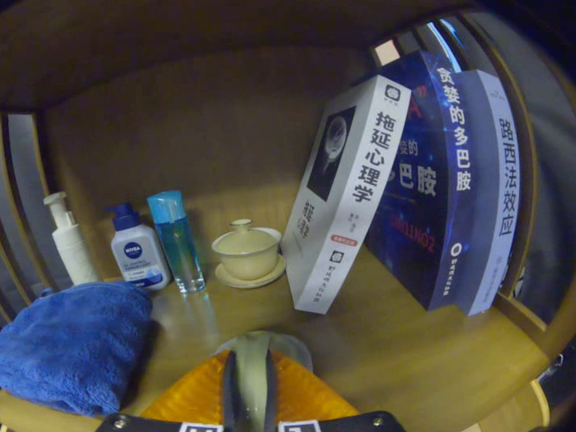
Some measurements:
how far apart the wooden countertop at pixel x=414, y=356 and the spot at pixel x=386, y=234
Approximately 17.1 cm
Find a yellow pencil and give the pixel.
No yellow pencil in this image
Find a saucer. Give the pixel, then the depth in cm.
x=260, y=282, 27.9 cm
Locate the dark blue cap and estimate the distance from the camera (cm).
x=124, y=218, 27.7 cm
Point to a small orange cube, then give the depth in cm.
No small orange cube in this image
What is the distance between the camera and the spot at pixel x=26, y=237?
Approximately 21.5 cm
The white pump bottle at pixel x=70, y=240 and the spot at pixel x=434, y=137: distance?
Approximately 41.1 cm
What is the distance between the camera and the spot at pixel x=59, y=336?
Approximately 12.8 cm
